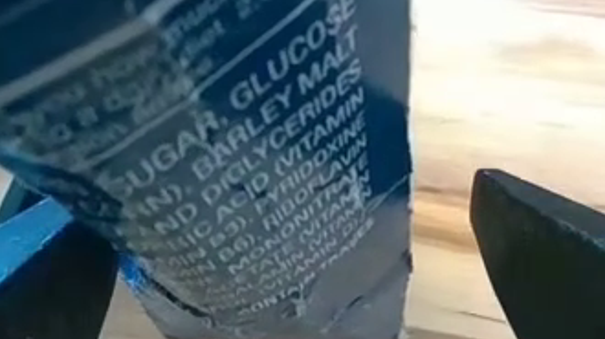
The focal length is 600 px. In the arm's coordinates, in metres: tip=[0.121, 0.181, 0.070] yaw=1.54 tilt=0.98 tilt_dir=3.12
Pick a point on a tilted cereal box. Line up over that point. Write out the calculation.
Tilted cereal box: at (189, 30)
Where the gripper would land: (302, 193)
Error right in the image ~ -0.015 m
Error up in the image ~ -0.011 m (as if seen from straight overhead; perspective puts the point's pixel above the landing spot)
Image right, in the arm's axes = (cos(yaw), sin(yaw)) = (cos(1.54), sin(1.54)) = (0.031, 1.000)
Image up, in the arm's axes = (-sin(yaw), cos(yaw)) = (-1.000, 0.031)
Move = error right * image right + error up * image up = -0.015 * (0.031, 1.000) + (-0.011) * (-1.000, 0.031) = (0.011, -0.015) m
Goal = tip + move = (0.121, 0.181) + (0.011, -0.015) = (0.132, 0.166) m
Length of the move = sqrt(0.011**2 + (-0.015)**2) = 0.019 m
Lined up before moving (within 0.02 m)? 0.019 < 0.02, so yes
